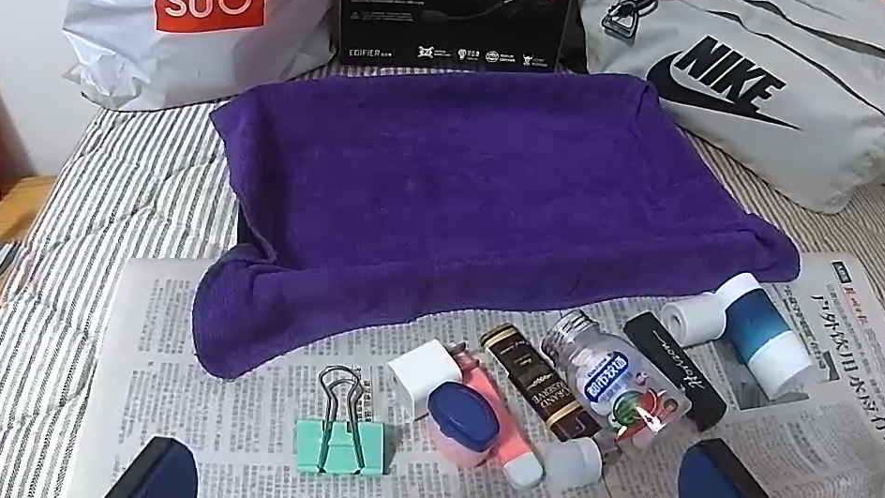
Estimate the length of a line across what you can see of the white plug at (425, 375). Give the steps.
Physical span ≈ 2.8 cm
Edge pixels: (403, 388), (453, 360)
Span in pixels = sqrt((453 - 403)^2 + (388 - 360)^2) = 57 px
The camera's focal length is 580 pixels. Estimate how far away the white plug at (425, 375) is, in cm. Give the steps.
Distance from the camera = focal length * physical span / span in pixels = 580 * 2.8 / 57 = 28.5 cm
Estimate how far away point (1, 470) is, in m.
0.23
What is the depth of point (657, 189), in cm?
41.5
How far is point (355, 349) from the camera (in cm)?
31.0
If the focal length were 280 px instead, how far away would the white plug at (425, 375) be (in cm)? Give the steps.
Distance from the camera = focal length * physical span / span in pixels = 280 * 2.8 / 57 = 13.8 cm
